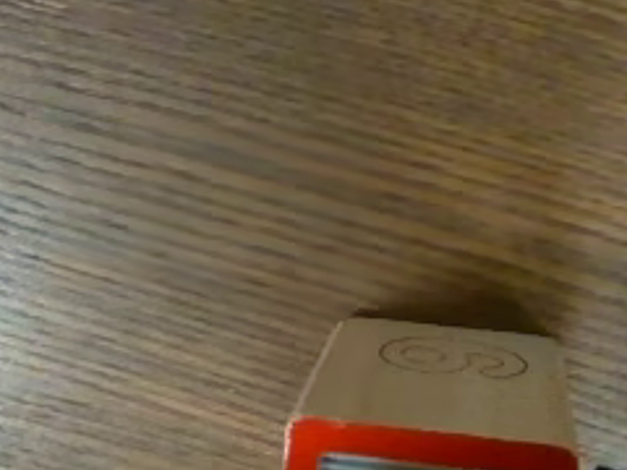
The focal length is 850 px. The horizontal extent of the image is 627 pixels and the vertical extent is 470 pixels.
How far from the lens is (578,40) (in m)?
0.101

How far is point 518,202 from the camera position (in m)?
0.108

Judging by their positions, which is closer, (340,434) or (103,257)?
(340,434)

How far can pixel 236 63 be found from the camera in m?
0.111

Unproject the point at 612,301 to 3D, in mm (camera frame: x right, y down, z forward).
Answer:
(39, 9, 108)

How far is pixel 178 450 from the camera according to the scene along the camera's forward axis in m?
0.127

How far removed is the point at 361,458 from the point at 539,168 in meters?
0.044

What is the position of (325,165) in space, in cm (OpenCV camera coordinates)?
(0.2, -0.9, 11.2)

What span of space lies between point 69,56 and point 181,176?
0.071ft

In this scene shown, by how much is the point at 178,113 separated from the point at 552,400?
6.0 centimetres

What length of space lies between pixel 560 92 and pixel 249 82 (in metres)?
0.040

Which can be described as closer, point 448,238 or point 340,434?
point 340,434

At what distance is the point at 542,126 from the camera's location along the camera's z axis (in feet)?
0.343

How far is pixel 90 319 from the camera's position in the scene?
125 mm

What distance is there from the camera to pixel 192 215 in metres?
0.118

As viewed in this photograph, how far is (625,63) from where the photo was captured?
10.1 cm

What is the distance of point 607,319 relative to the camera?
0.109 m

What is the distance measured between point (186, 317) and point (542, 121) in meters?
0.056

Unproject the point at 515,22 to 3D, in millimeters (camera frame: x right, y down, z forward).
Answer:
(25, -26, 102)

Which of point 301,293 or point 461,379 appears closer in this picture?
point 461,379

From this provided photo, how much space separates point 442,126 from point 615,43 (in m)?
0.023
